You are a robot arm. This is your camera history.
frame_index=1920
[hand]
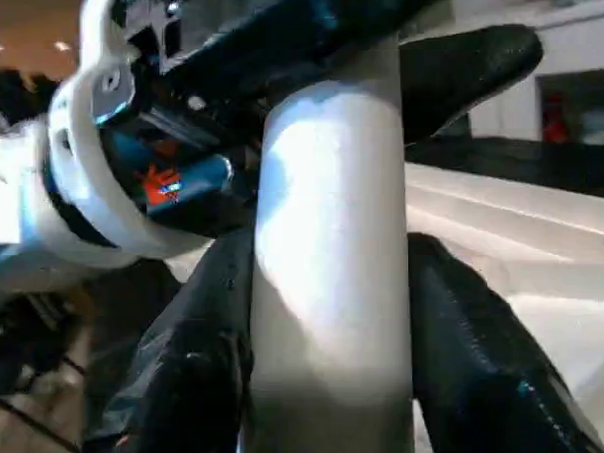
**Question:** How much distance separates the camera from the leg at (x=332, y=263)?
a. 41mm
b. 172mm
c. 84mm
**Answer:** c. 84mm

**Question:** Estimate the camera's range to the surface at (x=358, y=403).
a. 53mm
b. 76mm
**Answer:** b. 76mm

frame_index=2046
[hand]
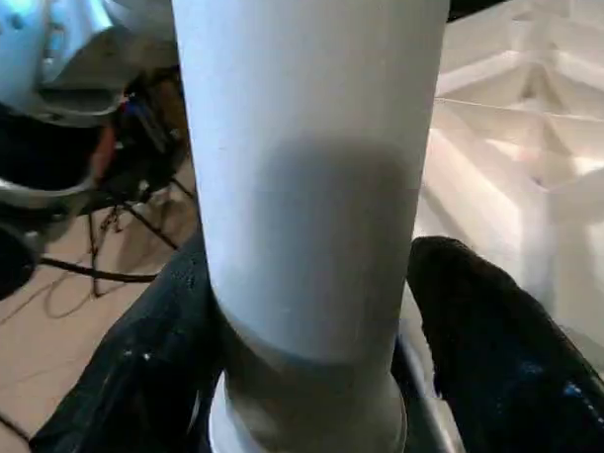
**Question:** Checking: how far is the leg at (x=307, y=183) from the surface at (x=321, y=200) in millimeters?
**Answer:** 3mm

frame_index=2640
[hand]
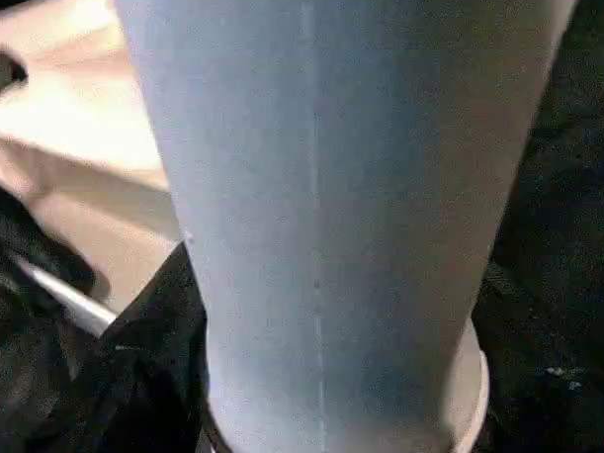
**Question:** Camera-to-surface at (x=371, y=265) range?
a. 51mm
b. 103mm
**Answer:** a. 51mm

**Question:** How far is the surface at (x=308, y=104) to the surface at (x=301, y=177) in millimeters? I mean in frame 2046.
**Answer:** 10mm

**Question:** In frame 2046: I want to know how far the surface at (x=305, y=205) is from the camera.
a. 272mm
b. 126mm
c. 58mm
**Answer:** c. 58mm

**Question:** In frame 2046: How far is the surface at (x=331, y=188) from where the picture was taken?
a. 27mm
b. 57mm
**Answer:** b. 57mm

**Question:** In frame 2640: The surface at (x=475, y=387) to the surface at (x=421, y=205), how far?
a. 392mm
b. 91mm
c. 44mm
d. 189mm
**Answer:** c. 44mm

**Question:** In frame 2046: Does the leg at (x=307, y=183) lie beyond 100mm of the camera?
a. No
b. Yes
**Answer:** a. No

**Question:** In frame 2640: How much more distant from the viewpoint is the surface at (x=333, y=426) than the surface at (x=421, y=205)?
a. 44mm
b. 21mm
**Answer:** b. 21mm

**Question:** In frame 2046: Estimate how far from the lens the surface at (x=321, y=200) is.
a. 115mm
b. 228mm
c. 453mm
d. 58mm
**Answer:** d. 58mm

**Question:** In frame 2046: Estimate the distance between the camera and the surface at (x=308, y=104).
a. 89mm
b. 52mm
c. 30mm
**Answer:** b. 52mm

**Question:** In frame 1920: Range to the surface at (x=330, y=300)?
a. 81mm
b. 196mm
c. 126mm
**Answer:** a. 81mm

